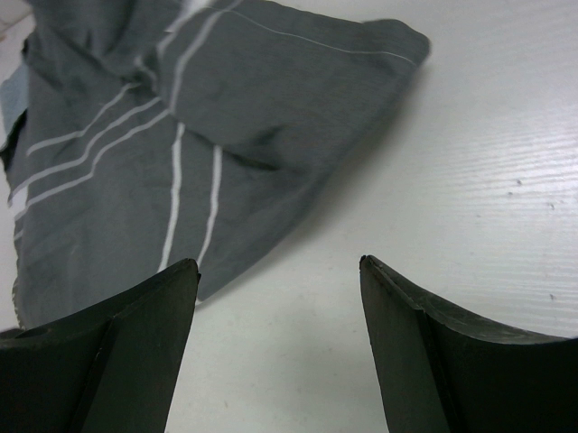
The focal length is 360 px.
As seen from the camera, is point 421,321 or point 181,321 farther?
point 181,321

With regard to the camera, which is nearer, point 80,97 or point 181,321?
point 181,321

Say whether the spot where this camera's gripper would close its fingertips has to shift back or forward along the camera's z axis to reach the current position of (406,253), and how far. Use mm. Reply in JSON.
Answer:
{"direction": "forward", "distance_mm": 52}

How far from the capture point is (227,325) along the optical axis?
0.267 m

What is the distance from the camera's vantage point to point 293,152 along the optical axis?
0.202m

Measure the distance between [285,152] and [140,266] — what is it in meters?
0.185

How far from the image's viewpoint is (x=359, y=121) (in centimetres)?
18.6

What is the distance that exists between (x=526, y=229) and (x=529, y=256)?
0.014 metres

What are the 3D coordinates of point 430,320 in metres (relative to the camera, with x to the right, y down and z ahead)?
(0.032, 0.023, 0.081)

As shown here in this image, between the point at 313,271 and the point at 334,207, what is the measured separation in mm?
45

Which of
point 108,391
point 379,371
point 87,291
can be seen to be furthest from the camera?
point 87,291

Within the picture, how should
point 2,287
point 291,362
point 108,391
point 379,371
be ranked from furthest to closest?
point 2,287 → point 291,362 → point 379,371 → point 108,391

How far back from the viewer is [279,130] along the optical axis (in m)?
0.207

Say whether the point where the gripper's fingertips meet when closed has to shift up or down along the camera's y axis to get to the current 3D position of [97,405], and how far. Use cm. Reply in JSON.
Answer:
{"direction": "down", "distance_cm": 1.9}

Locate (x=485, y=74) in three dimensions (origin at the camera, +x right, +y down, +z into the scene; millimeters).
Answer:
(106, -79, 193)

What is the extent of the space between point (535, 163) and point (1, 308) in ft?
1.927

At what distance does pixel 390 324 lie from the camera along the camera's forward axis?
105mm

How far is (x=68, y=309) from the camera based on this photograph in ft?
1.189

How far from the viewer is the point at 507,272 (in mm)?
180

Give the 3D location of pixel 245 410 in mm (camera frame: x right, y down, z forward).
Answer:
(-32, 134, 248)

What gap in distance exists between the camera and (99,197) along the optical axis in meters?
0.348

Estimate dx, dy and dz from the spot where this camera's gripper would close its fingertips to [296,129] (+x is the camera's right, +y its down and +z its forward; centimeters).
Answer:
(0.8, -6.9, 5.0)

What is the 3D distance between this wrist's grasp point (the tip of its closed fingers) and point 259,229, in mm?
72

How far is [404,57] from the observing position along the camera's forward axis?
0.644ft

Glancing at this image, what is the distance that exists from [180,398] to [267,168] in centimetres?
19.8

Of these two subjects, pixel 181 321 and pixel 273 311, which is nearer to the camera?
pixel 181 321

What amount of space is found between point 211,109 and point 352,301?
6.56 inches
